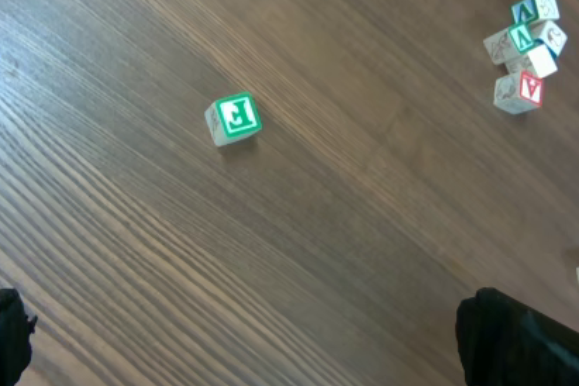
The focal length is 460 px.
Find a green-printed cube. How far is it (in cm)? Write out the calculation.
Location: (231, 114)
Edges: (208, 127), (256, 111)
Size in pixels = √((256 - 208)² + (127 - 111)²) = 51 px
Actual size ≈ 3.8 cm
Depth = focal length · actual size / size in pixels = 460 · 3.8 / 51 = 34.3 cm
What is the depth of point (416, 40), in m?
0.44
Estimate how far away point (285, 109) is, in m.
0.38
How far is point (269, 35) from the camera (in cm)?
38.9
